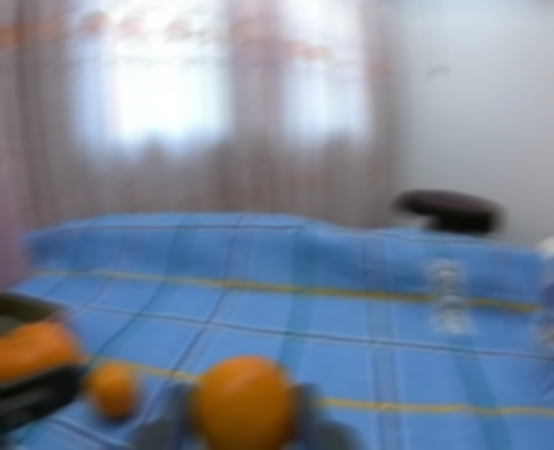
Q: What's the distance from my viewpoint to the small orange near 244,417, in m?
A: 0.1 metres.
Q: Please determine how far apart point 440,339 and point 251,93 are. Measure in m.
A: 1.3 metres.
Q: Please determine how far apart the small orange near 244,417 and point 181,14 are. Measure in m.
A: 1.5 metres.
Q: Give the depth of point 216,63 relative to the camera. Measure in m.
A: 1.4 metres.
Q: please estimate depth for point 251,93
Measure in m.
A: 1.4 metres.
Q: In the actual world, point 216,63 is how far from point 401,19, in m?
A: 1.6 metres.
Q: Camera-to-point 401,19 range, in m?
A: 2.2 metres.
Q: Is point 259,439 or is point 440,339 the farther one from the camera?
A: Point 440,339.
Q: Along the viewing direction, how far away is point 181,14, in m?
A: 1.2 metres.
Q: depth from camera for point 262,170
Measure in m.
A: 1.6 metres.
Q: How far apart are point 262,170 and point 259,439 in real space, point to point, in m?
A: 1.5 metres.
